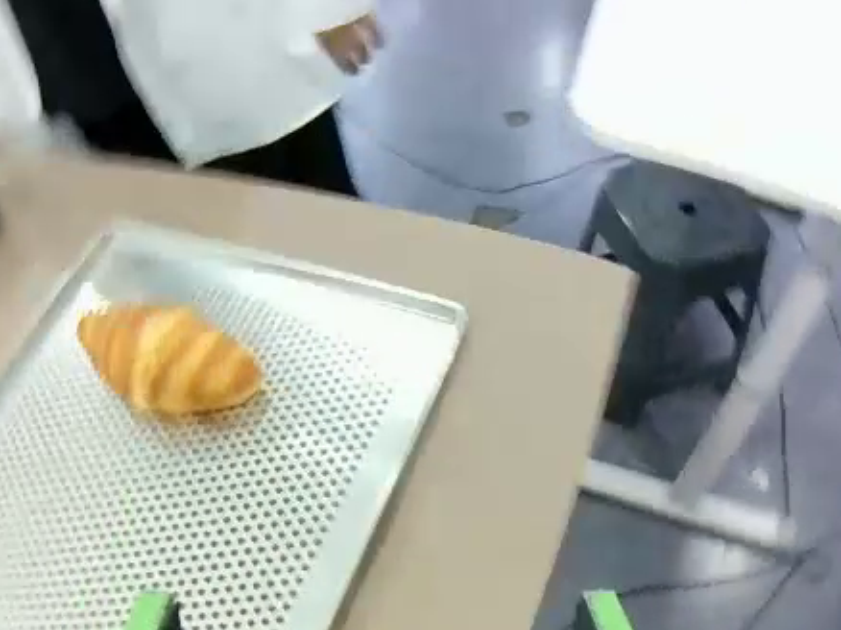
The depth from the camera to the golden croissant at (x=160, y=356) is 16.2 inches.
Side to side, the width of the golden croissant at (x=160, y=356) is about 2.7 inches.
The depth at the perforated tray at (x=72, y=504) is 16.4 inches.
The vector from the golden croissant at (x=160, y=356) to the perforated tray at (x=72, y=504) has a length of 4.5 inches.
